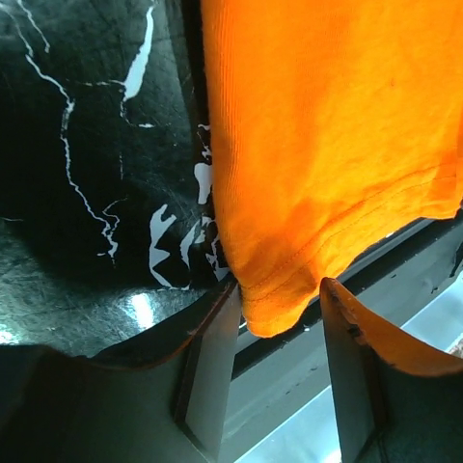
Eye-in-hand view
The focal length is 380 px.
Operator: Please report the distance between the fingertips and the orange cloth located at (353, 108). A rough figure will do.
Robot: About 7 cm straight-line.
